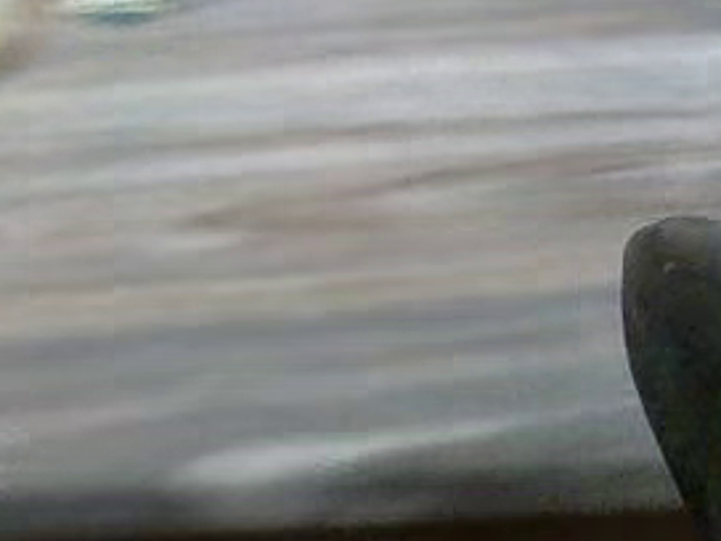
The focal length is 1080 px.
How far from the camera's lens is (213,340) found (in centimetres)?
27.4

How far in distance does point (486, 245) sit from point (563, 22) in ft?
0.828

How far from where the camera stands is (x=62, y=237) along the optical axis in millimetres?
311

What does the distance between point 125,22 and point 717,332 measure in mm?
437

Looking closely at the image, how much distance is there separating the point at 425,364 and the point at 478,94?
196 mm

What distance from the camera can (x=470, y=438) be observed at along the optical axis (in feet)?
0.833

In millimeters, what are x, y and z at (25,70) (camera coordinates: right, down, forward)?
(-138, -82, 427)

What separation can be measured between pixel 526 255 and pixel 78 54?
223mm

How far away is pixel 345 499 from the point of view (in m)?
0.245

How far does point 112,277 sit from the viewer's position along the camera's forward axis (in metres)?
0.295

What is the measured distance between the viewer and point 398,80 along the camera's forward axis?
0.449 meters

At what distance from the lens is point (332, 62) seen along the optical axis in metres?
0.463

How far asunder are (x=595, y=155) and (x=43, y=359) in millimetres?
222

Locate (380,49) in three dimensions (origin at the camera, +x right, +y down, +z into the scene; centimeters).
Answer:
(0.8, -10.0, 48.6)

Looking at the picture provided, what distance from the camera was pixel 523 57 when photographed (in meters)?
0.490

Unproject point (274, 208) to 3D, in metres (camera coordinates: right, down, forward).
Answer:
(-0.028, -0.020, 0.340)

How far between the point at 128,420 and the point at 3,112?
0.188 metres

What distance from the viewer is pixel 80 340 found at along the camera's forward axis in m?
0.267
